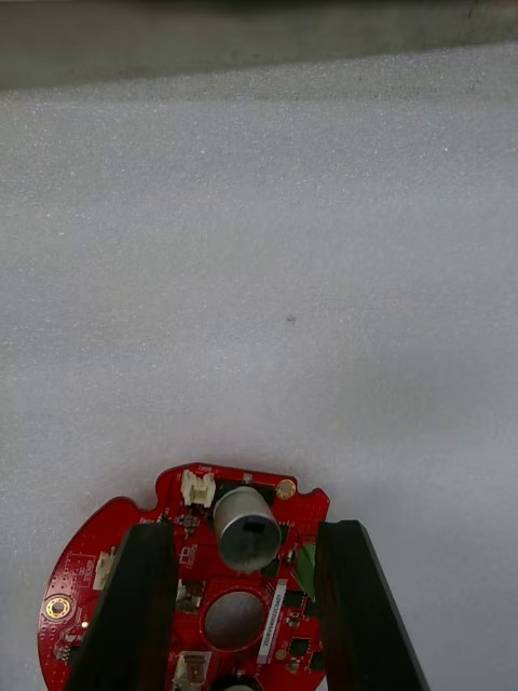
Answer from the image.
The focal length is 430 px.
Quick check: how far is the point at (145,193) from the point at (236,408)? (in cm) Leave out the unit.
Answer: 7.2
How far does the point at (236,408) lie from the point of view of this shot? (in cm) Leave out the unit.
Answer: 13.3
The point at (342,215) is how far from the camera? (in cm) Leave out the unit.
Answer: 13.4
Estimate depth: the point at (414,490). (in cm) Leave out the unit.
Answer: 13.8
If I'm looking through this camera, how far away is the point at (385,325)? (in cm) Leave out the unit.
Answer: 13.6
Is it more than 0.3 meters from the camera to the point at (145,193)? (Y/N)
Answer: N
